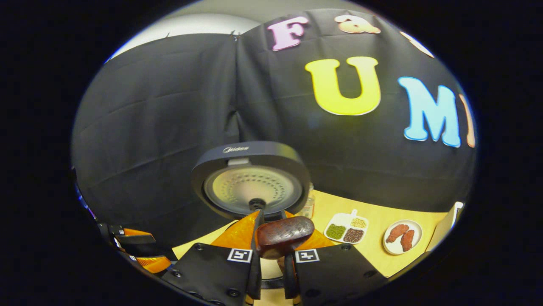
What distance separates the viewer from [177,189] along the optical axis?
774 mm

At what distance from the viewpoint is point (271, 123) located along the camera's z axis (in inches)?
31.12

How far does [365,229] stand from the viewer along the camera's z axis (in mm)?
350

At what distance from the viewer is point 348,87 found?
0.438 m

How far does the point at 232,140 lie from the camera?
36.84 inches

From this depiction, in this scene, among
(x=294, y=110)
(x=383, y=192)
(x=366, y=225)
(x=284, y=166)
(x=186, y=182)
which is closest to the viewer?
(x=284, y=166)

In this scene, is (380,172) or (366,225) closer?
(366,225)

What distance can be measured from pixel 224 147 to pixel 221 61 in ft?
3.438

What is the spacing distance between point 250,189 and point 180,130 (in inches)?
33.25

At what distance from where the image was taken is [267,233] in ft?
0.230

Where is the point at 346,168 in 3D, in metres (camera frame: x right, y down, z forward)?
(0.351, 0.069, 0.570)

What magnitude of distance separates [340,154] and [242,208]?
1.627 ft

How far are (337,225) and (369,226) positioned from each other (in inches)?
5.66

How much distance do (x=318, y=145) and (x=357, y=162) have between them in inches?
8.48

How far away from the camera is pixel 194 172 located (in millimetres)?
204

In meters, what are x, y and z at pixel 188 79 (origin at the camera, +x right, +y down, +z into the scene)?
(-0.658, -0.682, 0.746)

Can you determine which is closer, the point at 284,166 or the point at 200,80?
the point at 284,166

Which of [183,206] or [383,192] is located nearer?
[383,192]

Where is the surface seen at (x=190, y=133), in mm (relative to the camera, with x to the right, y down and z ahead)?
(-593, -187, 847)

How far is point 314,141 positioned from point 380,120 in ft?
1.162

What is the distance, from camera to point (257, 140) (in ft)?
2.888

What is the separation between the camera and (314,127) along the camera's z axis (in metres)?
0.633

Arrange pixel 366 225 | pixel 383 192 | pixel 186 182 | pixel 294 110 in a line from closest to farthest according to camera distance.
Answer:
pixel 366 225
pixel 383 192
pixel 294 110
pixel 186 182
